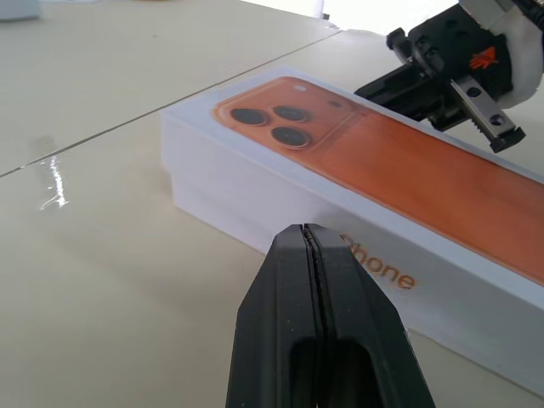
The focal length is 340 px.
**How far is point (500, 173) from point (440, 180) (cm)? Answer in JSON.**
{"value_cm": 3.7}

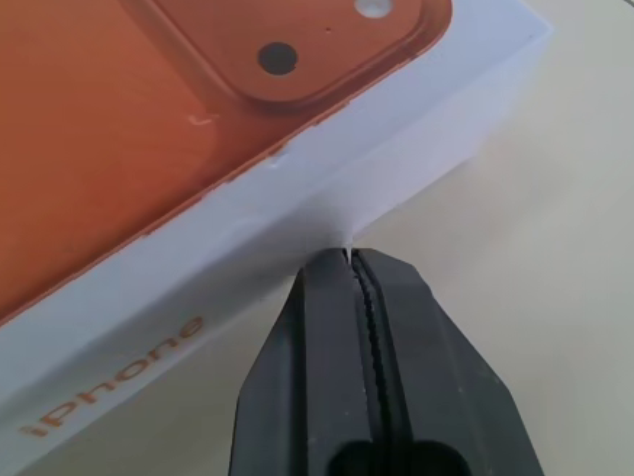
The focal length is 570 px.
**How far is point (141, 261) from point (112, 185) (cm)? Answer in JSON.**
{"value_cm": 1.3}

